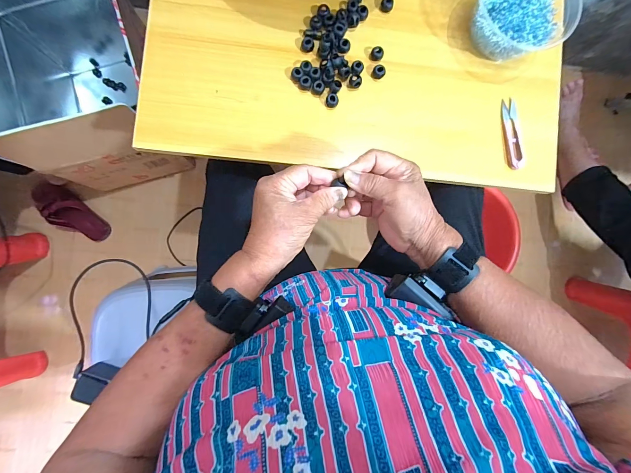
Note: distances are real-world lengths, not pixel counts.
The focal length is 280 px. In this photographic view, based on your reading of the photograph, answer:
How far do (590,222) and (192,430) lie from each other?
3.447ft

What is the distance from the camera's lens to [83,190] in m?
0.828

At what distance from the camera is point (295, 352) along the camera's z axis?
0.707 ft

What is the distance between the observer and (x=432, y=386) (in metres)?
0.183

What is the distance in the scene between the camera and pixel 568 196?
2.759 ft

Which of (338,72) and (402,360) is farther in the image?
(338,72)

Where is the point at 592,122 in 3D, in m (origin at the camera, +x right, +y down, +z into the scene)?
(0.949, -0.391, 0.967)

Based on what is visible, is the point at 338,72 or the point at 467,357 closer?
the point at 467,357

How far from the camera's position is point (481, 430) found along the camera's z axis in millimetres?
158

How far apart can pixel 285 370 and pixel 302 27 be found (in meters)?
0.437

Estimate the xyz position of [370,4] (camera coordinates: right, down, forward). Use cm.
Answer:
(7.7, -32.6, 39.7)

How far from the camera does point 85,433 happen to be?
0.219 meters

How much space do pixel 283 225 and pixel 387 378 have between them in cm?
15.4

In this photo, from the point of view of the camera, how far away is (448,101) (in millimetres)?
415

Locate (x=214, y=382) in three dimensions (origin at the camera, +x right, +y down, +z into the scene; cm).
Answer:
(-7.4, 10.7, 20.7)

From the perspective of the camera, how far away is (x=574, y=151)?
2.672ft

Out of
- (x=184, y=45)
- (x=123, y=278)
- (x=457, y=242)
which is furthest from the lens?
(x=123, y=278)

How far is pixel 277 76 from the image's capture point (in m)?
0.397

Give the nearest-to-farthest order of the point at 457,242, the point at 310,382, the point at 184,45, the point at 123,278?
the point at 310,382
the point at 457,242
the point at 184,45
the point at 123,278

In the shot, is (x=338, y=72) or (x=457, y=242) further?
(x=338, y=72)

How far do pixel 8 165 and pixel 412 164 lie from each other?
85.2cm

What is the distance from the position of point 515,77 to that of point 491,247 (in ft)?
1.812

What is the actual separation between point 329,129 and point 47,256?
37.43 inches
